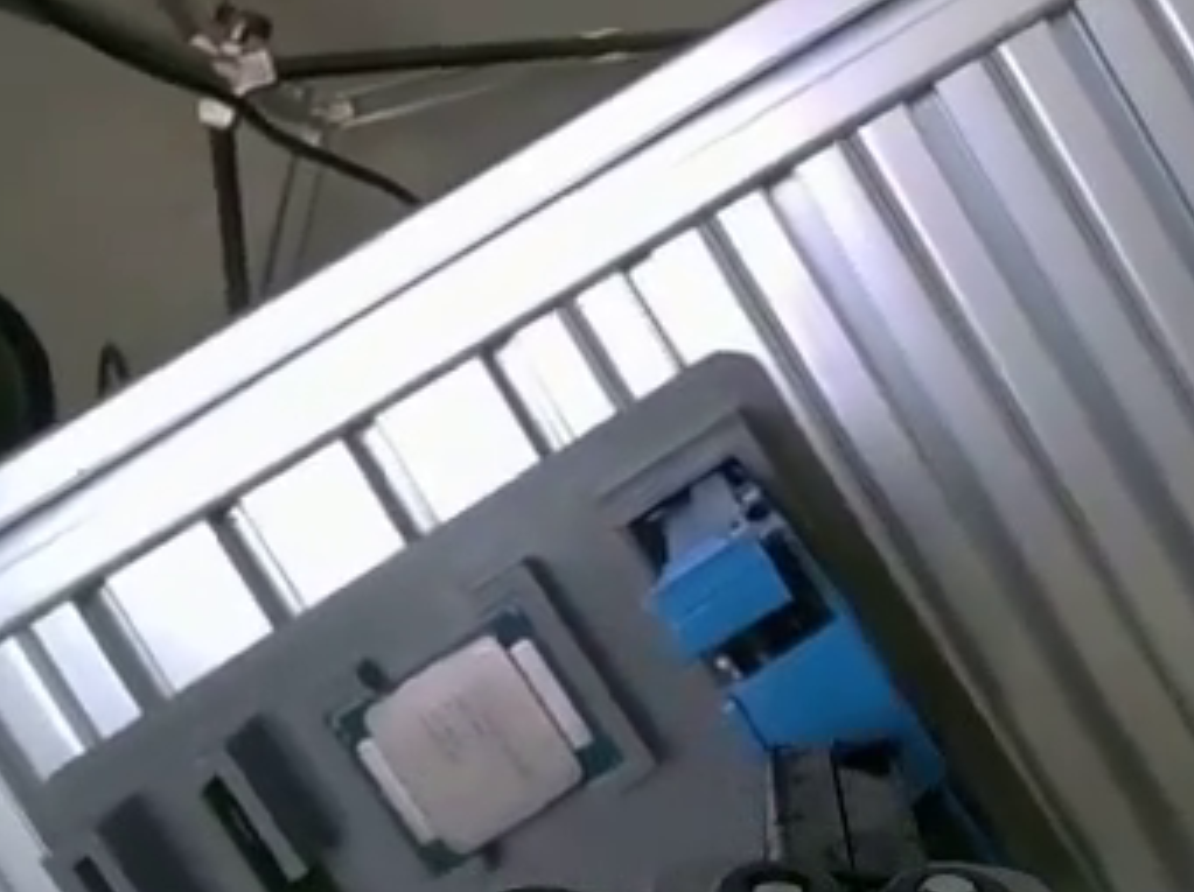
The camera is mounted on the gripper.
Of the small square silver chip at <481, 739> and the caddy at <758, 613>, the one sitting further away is the small square silver chip.
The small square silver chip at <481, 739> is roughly 5.0 centimetres across.
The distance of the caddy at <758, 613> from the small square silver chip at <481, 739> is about 16.7 centimetres.
